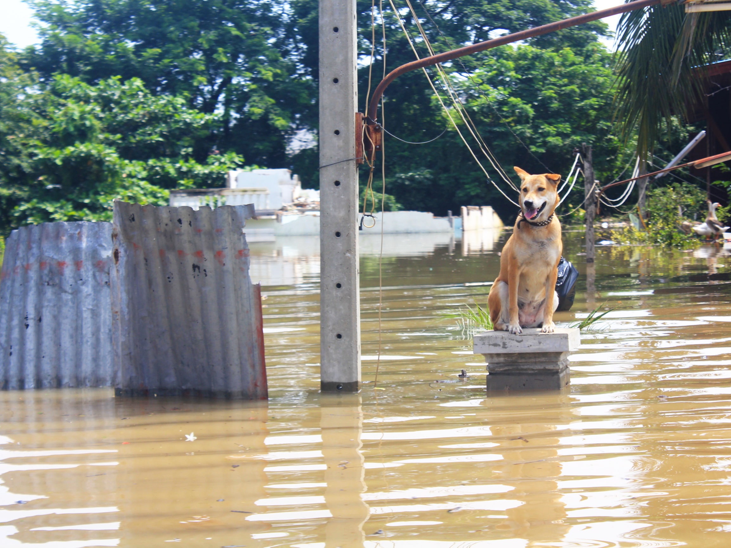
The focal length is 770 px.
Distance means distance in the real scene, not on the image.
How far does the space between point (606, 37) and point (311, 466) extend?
43.3 m

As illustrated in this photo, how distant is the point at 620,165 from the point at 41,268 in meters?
32.4

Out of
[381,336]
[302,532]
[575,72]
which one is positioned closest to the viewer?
[302,532]

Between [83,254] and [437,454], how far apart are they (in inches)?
136

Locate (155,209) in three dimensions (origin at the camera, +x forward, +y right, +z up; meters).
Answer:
(5.62, -1.53, 0.47)

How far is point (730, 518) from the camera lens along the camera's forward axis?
3151 millimetres

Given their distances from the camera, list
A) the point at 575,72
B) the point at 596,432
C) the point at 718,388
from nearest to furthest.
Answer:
the point at 596,432 → the point at 718,388 → the point at 575,72

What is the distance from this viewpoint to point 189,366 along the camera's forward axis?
569 cm

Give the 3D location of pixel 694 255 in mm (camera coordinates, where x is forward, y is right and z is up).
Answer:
(16428, 7082, 406)

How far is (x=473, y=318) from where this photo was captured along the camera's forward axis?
8221 millimetres

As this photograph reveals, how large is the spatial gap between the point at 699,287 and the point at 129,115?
29.3 m

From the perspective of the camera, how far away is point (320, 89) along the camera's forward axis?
574 cm

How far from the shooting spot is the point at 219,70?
41975 mm

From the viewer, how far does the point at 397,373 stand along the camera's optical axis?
636 centimetres

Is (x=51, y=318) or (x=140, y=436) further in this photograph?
(x=51, y=318)

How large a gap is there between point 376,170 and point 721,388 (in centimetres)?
3339

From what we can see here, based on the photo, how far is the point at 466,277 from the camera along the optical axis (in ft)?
45.4

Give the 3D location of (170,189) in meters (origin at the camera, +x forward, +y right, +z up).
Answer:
(33.58, -8.44, 3.67)

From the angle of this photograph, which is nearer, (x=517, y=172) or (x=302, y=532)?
(x=302, y=532)

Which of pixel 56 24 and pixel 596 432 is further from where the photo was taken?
pixel 56 24

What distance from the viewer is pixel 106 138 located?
32.3m

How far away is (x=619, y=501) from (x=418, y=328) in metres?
5.18

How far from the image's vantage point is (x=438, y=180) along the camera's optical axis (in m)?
40.9
